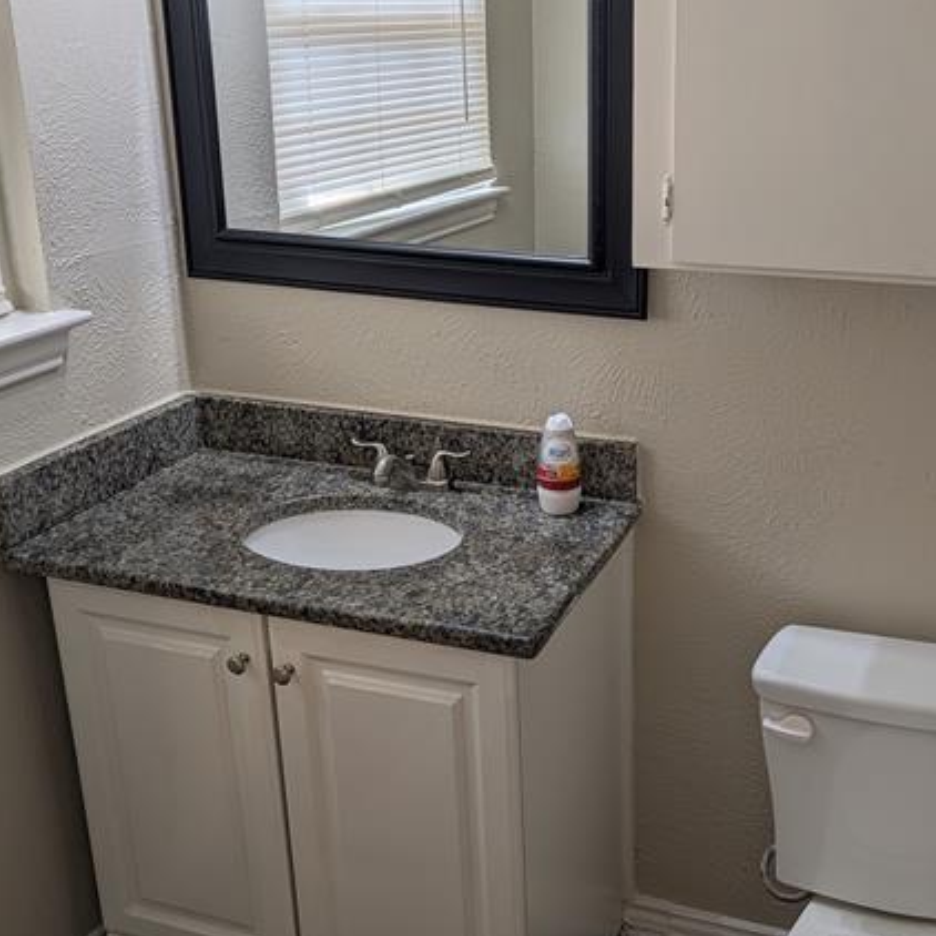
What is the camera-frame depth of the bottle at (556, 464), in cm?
190.7
